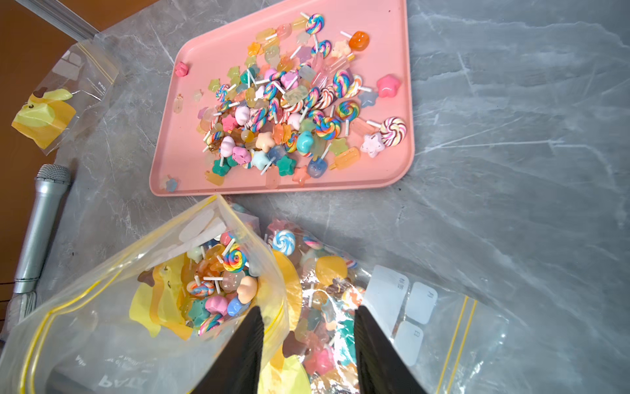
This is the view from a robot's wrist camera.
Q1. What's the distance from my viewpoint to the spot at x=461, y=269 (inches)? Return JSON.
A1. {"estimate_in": 7.4}

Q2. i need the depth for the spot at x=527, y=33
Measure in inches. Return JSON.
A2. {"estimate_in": 8.2}

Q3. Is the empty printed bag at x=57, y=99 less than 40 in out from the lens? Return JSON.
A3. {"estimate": true}

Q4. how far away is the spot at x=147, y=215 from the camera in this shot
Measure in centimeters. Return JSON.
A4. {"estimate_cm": 35.6}

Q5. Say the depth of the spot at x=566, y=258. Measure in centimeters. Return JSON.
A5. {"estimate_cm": 16.5}

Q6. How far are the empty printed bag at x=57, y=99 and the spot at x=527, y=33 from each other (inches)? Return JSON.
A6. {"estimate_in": 28.6}

